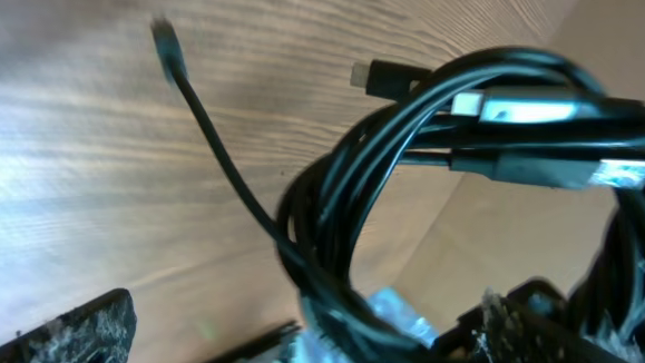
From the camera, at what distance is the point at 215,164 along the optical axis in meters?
0.30

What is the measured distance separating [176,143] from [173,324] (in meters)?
0.23

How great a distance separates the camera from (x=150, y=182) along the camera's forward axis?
265mm

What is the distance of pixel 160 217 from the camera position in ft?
0.95

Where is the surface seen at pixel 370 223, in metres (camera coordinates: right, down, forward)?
(0.079, 0.069, 0.601)

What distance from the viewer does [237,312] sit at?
18.36 inches

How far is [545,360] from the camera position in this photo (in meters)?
0.07

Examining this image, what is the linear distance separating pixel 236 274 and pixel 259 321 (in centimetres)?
14.8

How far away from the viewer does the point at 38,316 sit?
26.2 centimetres

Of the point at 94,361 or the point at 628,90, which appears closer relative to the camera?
the point at 94,361

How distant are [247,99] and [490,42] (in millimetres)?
412

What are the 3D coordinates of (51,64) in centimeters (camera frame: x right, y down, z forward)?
(-14.0, -6.1, 18.3)

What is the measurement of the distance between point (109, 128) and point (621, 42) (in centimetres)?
82.1

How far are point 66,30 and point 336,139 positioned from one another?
0.27 meters

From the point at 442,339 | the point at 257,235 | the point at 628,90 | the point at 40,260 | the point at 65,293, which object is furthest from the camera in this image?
the point at 628,90

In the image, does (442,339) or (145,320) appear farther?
(145,320)

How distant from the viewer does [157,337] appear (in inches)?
14.93

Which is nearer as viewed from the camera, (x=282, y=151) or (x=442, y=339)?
(x=442, y=339)

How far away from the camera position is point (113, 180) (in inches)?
9.57

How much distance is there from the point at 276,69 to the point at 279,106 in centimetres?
3.4

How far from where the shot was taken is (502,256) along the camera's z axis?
78.4cm

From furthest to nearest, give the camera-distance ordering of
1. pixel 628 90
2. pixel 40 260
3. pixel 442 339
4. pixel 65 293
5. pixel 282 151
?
pixel 628 90 > pixel 282 151 > pixel 65 293 > pixel 40 260 > pixel 442 339

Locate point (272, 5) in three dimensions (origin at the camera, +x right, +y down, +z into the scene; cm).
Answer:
(-3.5, -12.3, 25.2)
